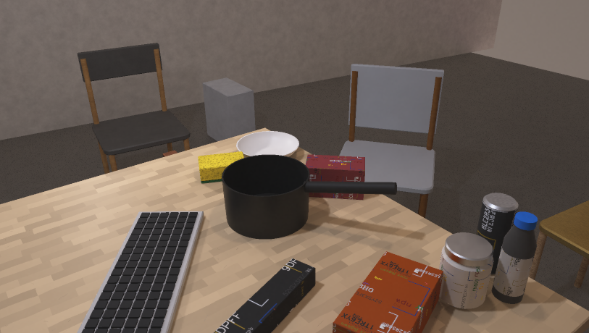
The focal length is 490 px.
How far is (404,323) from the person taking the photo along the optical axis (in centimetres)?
64.8

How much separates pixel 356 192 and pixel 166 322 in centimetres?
38.4

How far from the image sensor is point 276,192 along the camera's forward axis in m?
1.05

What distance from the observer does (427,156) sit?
2292 mm

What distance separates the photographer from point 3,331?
71.9 cm

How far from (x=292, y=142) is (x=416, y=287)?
2.009ft

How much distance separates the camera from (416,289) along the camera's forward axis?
0.70 metres

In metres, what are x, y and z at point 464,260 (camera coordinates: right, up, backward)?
(0.247, -0.136, -0.709)

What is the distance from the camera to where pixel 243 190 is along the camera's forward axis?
1.03 metres

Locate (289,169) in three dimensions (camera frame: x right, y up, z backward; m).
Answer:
(-0.011, -0.005, -1.015)

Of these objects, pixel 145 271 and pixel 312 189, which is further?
pixel 312 189

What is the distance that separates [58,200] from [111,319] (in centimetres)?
43.2

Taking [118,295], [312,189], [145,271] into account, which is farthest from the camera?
[312,189]

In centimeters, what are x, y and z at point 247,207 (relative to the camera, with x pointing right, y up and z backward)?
(-8.6, -7.4, -88.6)

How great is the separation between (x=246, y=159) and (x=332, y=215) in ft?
0.69

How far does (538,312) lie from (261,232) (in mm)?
475

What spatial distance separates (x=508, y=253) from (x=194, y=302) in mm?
487

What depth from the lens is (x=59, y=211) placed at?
1005 millimetres

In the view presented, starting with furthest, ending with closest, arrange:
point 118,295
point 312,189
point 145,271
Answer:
point 312,189
point 145,271
point 118,295

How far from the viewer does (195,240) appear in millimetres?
903

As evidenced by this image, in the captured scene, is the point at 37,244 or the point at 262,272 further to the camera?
the point at 37,244

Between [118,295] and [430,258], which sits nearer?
[118,295]

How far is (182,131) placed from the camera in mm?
2579
